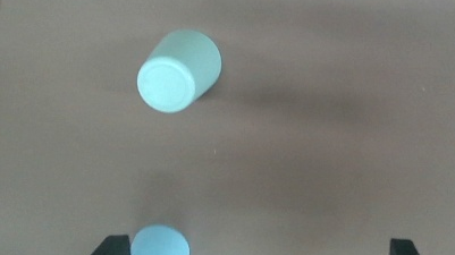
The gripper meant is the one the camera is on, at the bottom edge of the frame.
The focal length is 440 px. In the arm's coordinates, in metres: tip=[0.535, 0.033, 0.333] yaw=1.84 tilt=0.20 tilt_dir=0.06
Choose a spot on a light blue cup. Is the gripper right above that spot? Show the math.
Light blue cup: pixel (183, 67)
Spot straight below the gripper: (293, 49)
Error right in the image: about -0.100 m
Error up in the image: about 0.002 m
Image right, in the arm's axes = (cos(yaw), sin(yaw)) = (cos(1.84), sin(1.84)) = (-0.266, 0.964)
Image up, in the arm's axes = (-sin(yaw), cos(yaw)) = (-0.964, -0.266)
Move = error right * image right + error up * image up = -0.100 * (-0.266, 0.964) + 0.002 * (-0.964, -0.266) = (0.025, -0.097) m
Target = tip + move = (0.535, 0.033) + (0.025, -0.097) = (0.560, -0.064) m
Distance to move = sqrt(0.025^2 + (-0.097)^2) = 0.100 m
Lined up (within 0.02 m)? 0.100 >= 0.02, so no
